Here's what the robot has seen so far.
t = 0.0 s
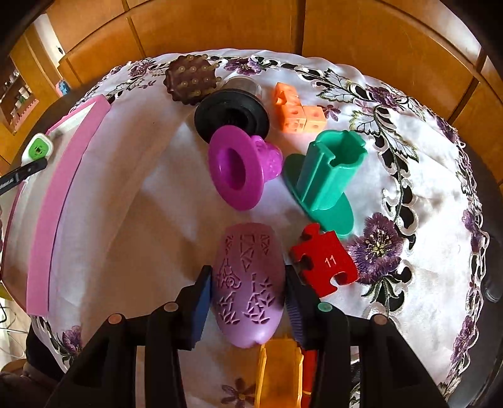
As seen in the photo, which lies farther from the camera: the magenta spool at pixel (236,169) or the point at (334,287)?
magenta spool at pixel (236,169)
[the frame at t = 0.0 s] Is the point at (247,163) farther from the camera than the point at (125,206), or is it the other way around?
point at (125,206)
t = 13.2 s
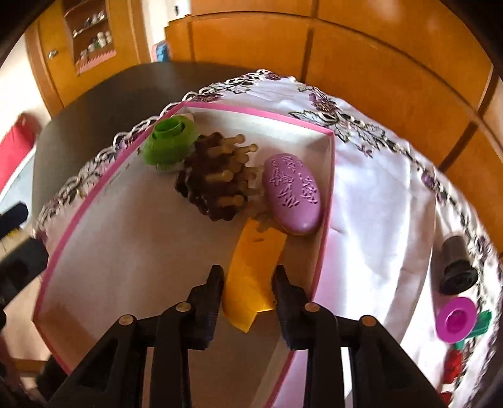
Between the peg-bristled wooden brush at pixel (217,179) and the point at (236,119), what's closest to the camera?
peg-bristled wooden brush at pixel (217,179)
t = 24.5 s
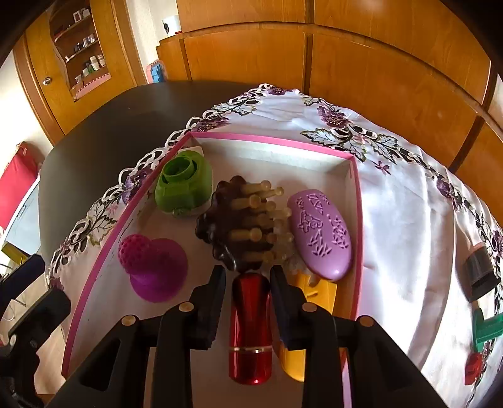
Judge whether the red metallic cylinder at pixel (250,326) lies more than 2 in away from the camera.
yep
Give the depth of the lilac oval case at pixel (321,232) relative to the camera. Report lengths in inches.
4.9
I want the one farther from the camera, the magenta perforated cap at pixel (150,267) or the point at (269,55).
point at (269,55)
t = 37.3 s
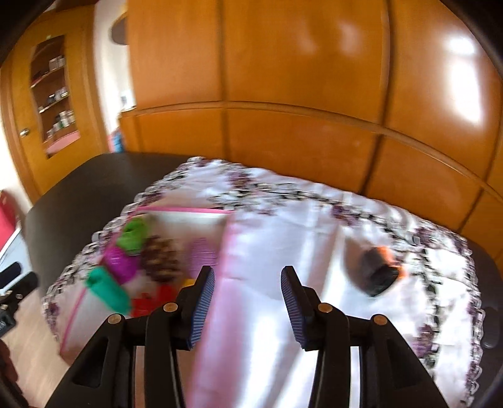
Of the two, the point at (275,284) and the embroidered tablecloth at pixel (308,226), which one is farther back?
embroidered tablecloth at pixel (308,226)
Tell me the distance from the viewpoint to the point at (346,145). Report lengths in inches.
14.9
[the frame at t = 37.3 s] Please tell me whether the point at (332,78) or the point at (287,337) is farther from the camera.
point at (332,78)
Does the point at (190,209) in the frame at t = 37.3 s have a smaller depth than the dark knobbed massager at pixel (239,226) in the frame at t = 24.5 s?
nope
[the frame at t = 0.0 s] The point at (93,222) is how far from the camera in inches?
5.5
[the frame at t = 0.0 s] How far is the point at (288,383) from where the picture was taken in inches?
3.6
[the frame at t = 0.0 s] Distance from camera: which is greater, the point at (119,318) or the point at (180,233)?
point at (180,233)
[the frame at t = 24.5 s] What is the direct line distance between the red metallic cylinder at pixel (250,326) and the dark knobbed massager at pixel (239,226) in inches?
2.3
